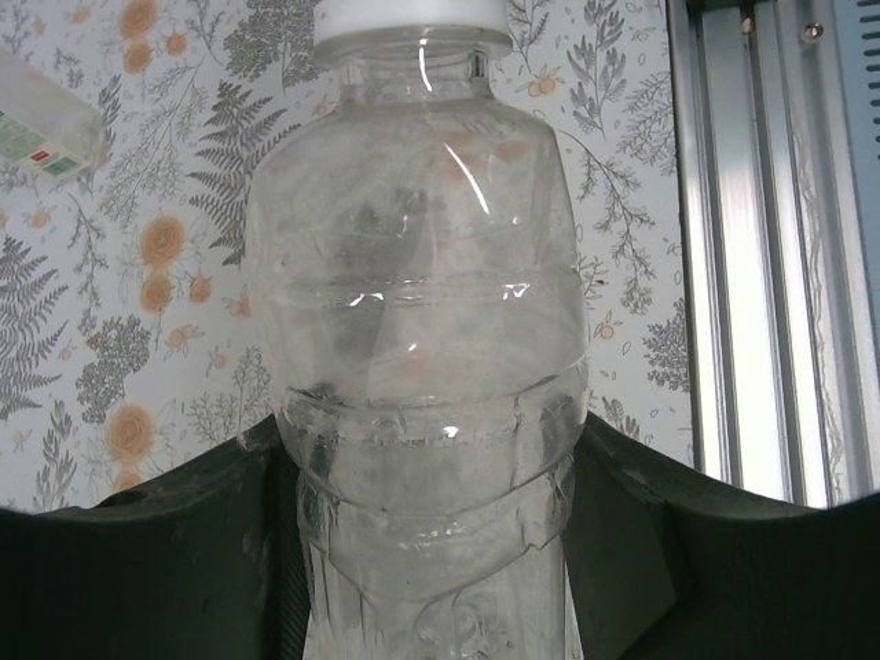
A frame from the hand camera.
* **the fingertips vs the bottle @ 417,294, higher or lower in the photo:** lower
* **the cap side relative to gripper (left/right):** left
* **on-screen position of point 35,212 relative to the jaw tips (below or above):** above
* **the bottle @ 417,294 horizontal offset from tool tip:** left by 3 millimeters
